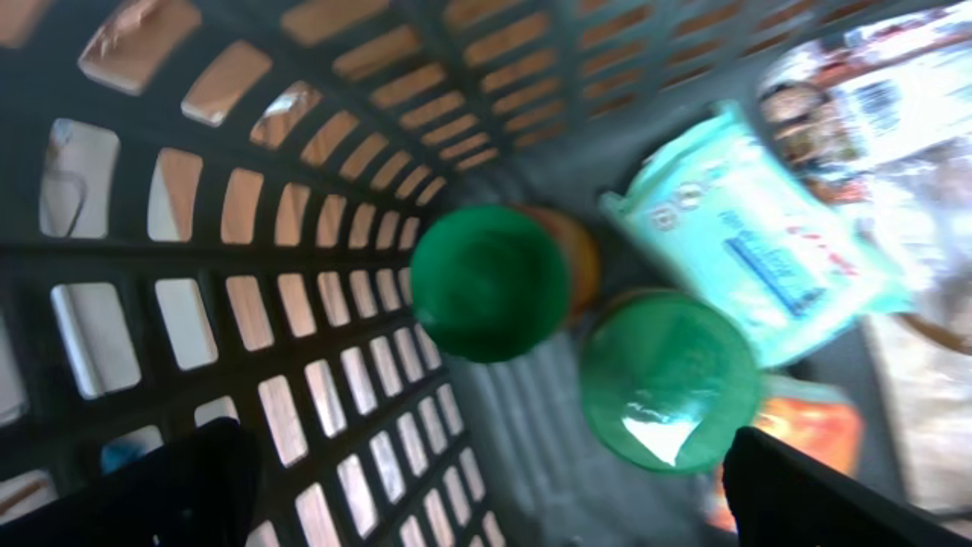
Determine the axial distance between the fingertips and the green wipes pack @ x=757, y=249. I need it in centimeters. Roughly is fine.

14 centimeters

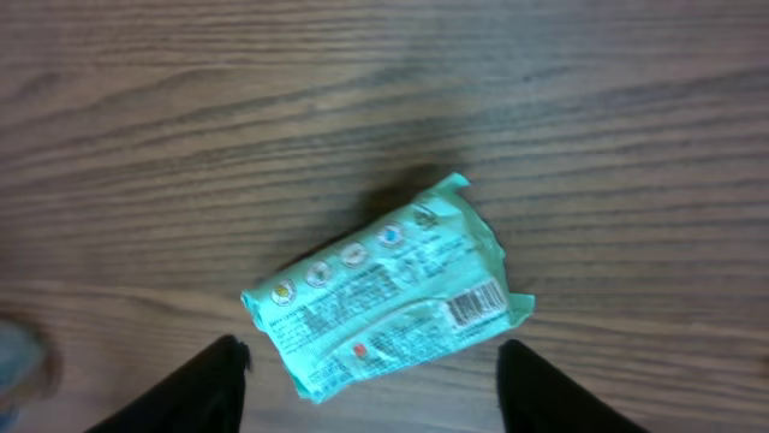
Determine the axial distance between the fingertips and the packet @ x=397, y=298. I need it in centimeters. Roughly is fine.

8 centimeters

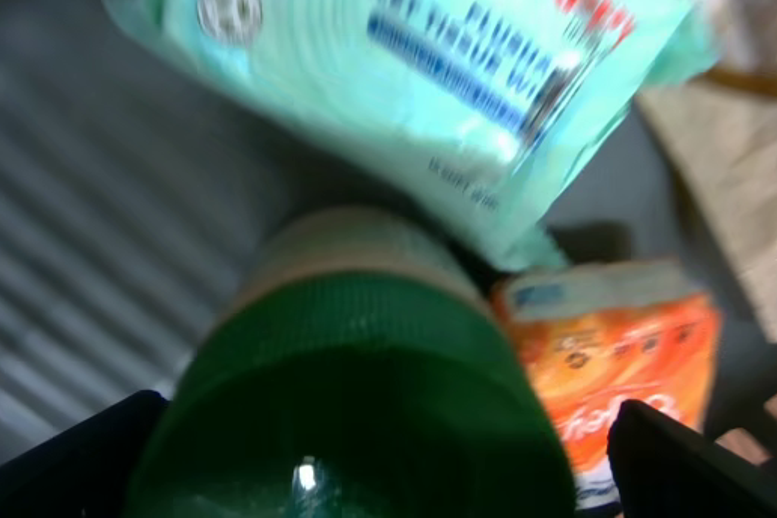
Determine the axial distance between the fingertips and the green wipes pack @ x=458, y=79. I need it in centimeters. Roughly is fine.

4 centimeters

